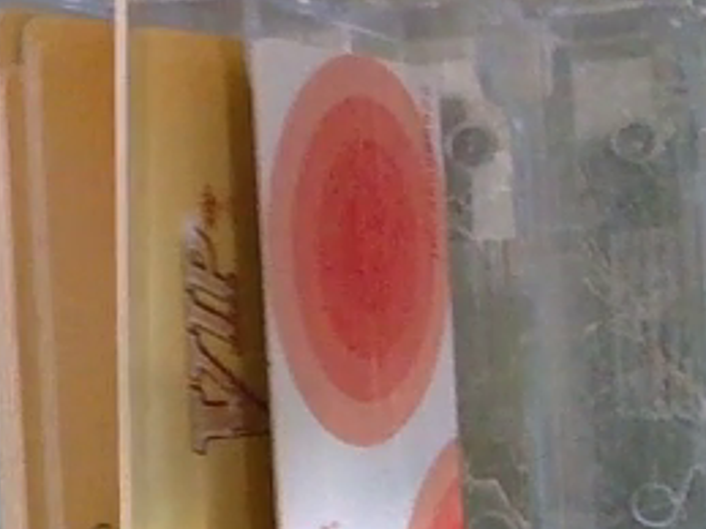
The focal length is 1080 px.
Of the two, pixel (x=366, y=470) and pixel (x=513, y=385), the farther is pixel (x=513, y=385).
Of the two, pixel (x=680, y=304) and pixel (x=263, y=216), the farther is pixel (x=680, y=304).
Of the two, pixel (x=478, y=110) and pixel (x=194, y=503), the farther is pixel (x=478, y=110).
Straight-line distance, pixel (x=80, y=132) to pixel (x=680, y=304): 11.6 cm.
